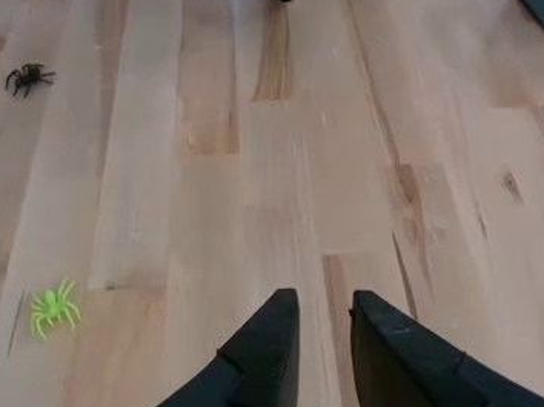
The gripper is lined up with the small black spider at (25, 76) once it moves 20.1 centimetres left and 3.7 centimetres up.
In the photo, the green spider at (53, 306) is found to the left of the gripper.
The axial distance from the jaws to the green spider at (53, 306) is 14.0 centimetres.
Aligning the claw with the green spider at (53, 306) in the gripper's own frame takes 13.5 centimetres left and 7.4 centimetres down.
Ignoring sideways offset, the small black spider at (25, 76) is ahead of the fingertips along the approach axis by 28.4 centimetres.
